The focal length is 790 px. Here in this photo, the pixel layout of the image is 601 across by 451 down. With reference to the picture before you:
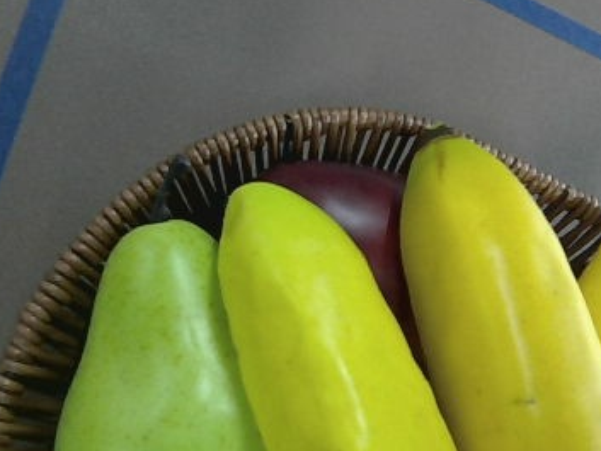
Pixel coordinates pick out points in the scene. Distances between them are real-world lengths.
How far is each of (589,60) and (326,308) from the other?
0.708 feet

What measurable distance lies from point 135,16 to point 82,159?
5.3 centimetres

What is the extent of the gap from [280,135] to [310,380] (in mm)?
96

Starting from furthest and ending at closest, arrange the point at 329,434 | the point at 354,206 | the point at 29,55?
1. the point at 29,55
2. the point at 354,206
3. the point at 329,434

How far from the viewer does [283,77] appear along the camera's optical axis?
11.35 inches

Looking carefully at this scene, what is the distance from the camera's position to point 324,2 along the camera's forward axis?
0.297 meters

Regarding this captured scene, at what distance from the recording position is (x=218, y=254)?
20.1 cm

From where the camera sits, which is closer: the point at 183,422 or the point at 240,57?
the point at 183,422

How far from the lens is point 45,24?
10.28 inches

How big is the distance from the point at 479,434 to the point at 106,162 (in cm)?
15.2

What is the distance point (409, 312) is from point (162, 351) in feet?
0.217

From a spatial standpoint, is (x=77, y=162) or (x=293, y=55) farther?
(x=293, y=55)

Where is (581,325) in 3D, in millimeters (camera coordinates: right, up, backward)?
(66, -24, -184)

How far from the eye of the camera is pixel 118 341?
198mm

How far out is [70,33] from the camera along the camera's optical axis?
0.264 m

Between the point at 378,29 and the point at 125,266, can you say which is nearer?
the point at 125,266

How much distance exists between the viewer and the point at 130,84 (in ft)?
0.881

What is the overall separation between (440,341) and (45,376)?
0.109m

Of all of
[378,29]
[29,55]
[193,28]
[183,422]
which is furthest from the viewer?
[378,29]

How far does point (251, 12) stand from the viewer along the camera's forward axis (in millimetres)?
286

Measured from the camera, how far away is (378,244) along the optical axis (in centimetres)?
22.0

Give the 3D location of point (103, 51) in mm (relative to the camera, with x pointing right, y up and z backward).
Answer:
(-66, 58, -267)

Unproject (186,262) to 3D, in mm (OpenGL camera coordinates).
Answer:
(-30, -10, -204)
